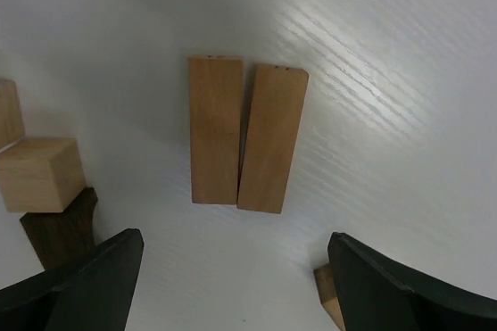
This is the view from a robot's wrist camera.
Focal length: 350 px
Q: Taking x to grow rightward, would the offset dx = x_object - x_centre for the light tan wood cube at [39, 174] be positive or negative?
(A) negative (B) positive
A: (A)
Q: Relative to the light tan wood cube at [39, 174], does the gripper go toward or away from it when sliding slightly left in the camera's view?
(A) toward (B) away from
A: (A)
